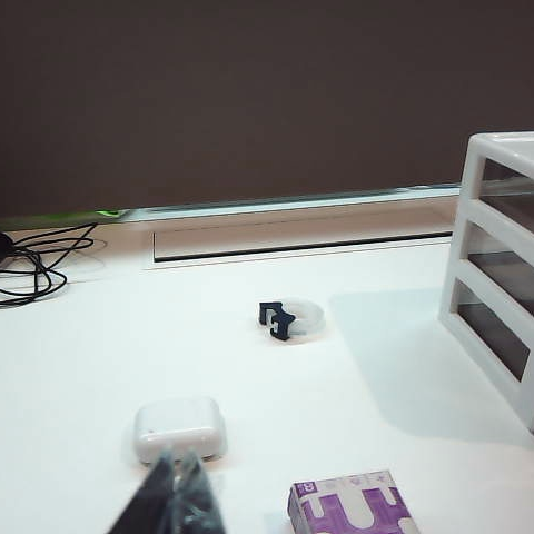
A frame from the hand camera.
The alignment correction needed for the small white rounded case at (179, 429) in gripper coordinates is 23mm left and 163mm down.
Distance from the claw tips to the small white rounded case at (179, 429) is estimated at 232mm.
